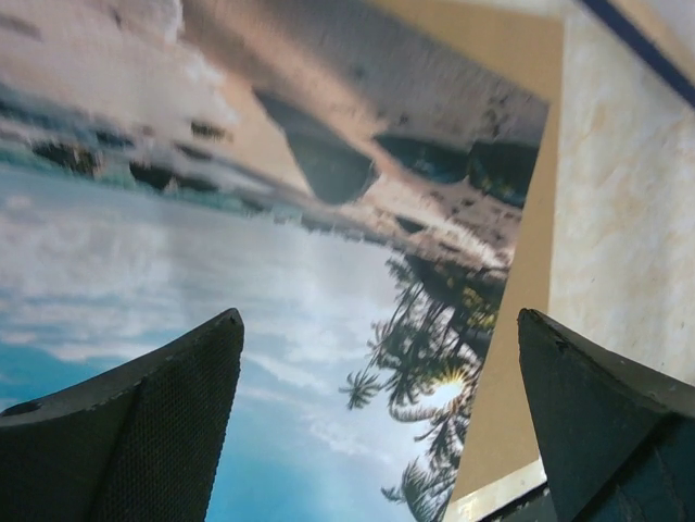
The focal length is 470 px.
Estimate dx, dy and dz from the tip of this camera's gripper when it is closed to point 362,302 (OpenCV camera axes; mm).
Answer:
(-3, 3, 98)

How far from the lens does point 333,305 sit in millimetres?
239

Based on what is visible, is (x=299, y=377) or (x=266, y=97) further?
(x=299, y=377)

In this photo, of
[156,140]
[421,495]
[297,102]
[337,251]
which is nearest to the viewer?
[156,140]

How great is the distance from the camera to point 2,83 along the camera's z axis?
0.545 feet

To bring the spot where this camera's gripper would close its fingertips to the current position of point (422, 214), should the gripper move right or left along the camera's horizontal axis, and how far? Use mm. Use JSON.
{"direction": "right", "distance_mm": 31}

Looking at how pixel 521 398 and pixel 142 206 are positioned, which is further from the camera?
pixel 521 398

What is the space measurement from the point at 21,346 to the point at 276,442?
0.387ft

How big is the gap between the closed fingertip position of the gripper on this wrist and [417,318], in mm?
121

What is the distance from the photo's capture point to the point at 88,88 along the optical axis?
177 mm

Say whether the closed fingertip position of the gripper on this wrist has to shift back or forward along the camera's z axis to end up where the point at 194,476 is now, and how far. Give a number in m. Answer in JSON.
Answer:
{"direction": "back", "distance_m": 0.037}

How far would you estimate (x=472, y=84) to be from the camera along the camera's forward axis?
0.255 metres

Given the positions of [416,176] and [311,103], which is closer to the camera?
[311,103]

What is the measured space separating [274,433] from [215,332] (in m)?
0.129

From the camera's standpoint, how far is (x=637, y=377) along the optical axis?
0.087m

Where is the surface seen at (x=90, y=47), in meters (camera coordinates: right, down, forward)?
(-0.093, -0.077, 0.175)

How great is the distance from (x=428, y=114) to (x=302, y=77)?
71 mm

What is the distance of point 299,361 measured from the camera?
236 millimetres

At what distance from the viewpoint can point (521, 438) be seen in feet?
1.075

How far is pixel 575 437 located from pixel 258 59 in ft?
0.603

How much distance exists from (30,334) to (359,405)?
0.508 feet

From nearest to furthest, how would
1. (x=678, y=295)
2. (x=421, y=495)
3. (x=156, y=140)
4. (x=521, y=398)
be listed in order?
(x=156, y=140), (x=421, y=495), (x=521, y=398), (x=678, y=295)

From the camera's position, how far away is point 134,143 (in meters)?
0.187

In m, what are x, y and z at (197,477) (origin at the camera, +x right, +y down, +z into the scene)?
(-0.036, 0.052, 0.114)

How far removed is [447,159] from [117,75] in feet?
0.527

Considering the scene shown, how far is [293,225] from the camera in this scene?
22.2 cm

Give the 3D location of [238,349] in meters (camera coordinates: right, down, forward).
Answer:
(-0.033, 0.027, 0.147)
